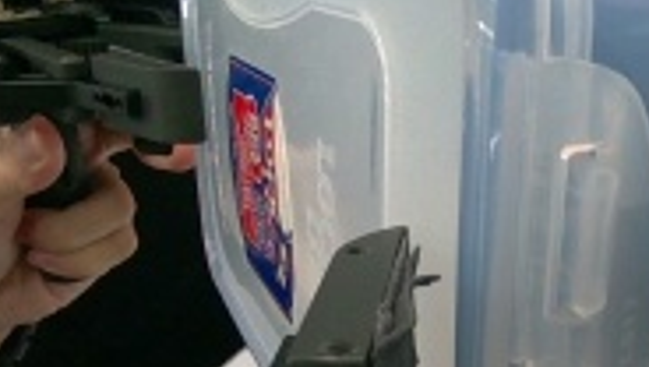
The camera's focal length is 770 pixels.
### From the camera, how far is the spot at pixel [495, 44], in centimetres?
The depth is 8.1 centimetres.

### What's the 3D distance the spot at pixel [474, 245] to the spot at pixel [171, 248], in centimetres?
I get 131.1 centimetres.

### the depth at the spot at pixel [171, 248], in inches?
It's roughly 53.8 inches from the lens.

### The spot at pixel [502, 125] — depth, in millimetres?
Looks like 82 millimetres.

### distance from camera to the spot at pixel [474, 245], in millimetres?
Approximately 87 millimetres.

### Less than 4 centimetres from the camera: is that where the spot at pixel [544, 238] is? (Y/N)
N

